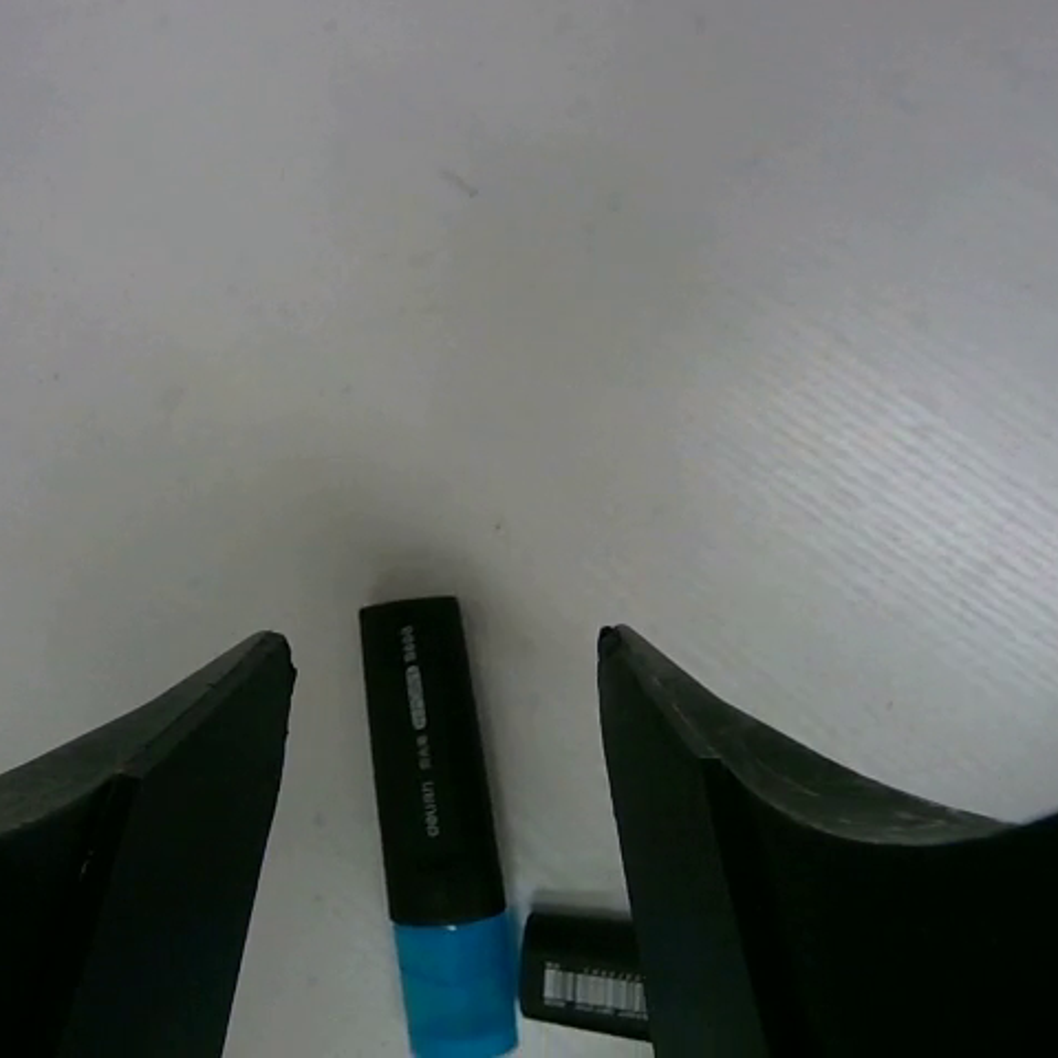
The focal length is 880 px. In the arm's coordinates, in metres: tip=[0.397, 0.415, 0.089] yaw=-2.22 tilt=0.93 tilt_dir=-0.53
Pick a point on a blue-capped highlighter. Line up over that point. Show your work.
Blue-capped highlighter: pixel (452, 924)
Spot straight below the gripper: (492, 627)
Gap right in the image ~ -0.008 m
Gap up in the image ~ -0.065 m
Image right, in the arm's axes = (cos(yaw), sin(yaw)) = (cos(-2.22), sin(-2.22)) = (-0.605, -0.797)
Image up, in the arm's axes = (-sin(yaw), cos(yaw)) = (0.797, -0.605)
Move = gap right * image right + gap up * image up = -0.008 * (-0.605, -0.797) + (-0.065) * (0.797, -0.605) = (-0.047, 0.046) m
New position = tip + move = (0.397, 0.415) + (-0.047, 0.046) = (0.350, 0.461) m
Length of the move = sqrt((-0.047)**2 + 0.046**2) = 0.066 m
Lined up before the move (within 0.02 m)? 0.066 >= 0.02, so no
